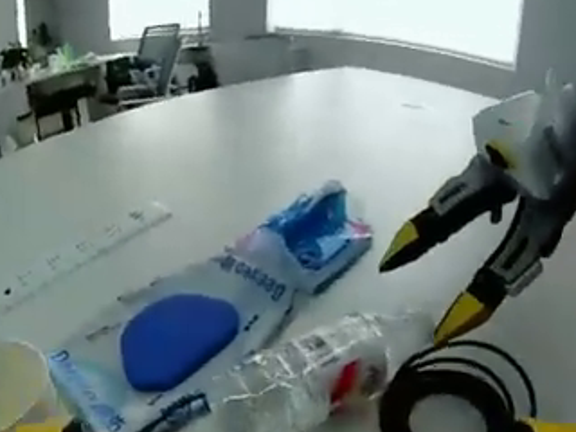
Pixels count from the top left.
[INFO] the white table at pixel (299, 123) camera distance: 61.3 cm
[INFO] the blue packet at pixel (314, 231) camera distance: 36.3 cm
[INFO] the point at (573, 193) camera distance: 19.0 cm
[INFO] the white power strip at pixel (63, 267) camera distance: 37.9 cm
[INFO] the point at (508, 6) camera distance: 148.2 cm
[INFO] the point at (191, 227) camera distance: 40.8 cm
